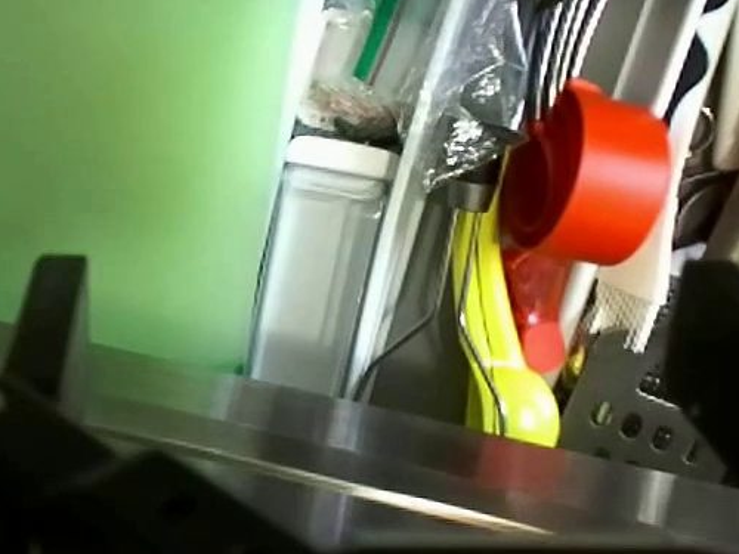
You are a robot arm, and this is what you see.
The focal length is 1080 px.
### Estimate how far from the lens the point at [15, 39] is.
0.543 m

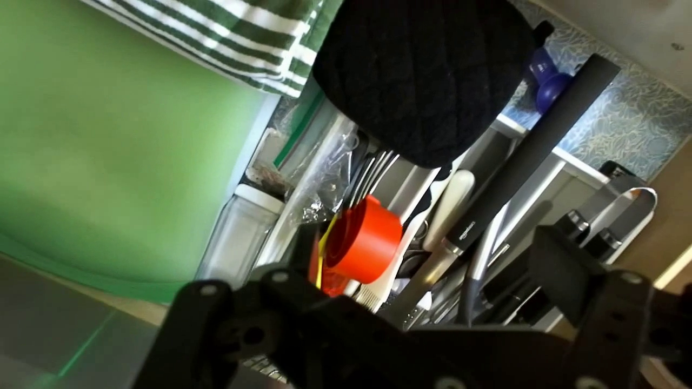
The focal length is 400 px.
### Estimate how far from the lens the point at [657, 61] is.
0.375 m

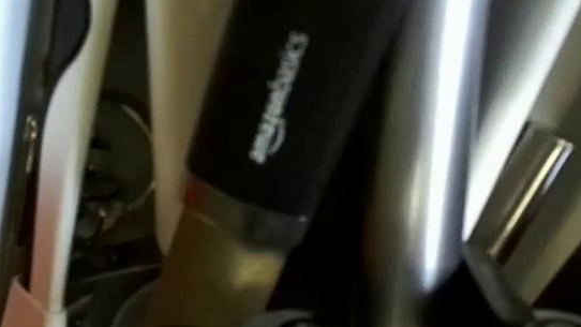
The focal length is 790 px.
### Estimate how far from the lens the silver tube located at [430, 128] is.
0.140 m

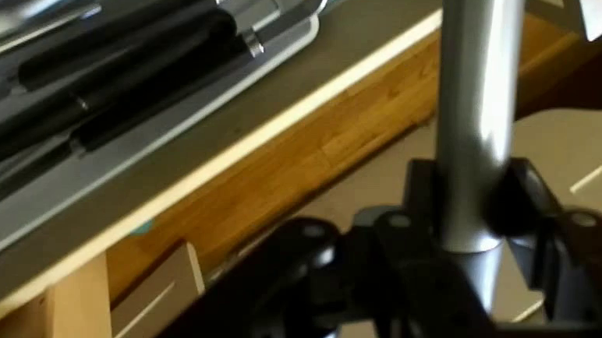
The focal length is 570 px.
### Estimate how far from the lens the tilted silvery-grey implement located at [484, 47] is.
0.132 m

